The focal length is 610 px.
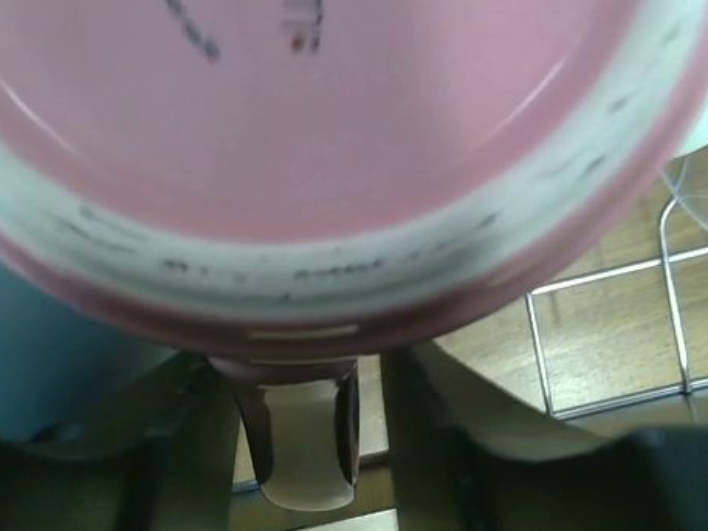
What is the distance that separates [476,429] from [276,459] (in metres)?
0.055

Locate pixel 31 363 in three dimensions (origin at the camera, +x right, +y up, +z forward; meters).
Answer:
(-0.055, -0.017, 0.100)

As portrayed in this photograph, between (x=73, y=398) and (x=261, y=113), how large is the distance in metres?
0.071

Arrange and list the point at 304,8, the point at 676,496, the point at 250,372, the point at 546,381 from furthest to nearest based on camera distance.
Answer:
the point at 546,381 > the point at 250,372 > the point at 304,8 > the point at 676,496

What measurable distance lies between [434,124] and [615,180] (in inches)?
0.87

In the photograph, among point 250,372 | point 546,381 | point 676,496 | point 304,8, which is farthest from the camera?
point 546,381

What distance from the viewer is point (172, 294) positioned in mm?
70

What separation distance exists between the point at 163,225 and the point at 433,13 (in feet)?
0.125

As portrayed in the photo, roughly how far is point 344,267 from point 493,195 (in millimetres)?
19

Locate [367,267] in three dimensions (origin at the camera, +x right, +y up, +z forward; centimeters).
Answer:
(0.2, 0.0, 7.0)

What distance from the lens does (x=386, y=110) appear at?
0.067 m

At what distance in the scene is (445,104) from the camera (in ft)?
0.220

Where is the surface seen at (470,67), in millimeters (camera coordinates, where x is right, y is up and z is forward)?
(13, 22, 67)

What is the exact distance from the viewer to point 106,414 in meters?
0.083

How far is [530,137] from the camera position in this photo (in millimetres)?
68

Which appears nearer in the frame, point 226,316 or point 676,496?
point 676,496

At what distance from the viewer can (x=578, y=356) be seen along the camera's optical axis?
22.2cm

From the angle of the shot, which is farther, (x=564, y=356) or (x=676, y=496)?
(x=564, y=356)

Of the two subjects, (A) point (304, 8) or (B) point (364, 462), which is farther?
(B) point (364, 462)

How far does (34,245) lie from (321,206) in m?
0.034

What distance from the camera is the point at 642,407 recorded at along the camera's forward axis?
0.223 meters

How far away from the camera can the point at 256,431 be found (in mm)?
112

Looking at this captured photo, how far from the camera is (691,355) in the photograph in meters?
0.223
